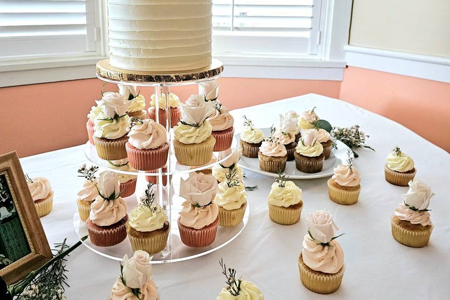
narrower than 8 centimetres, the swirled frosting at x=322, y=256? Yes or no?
Yes

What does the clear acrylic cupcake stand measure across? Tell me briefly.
Best guess: 29.6 centimetres.

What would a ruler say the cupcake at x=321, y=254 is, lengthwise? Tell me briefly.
Around 12.0 centimetres long.

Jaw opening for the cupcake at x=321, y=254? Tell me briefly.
Looks like 6.4 centimetres.

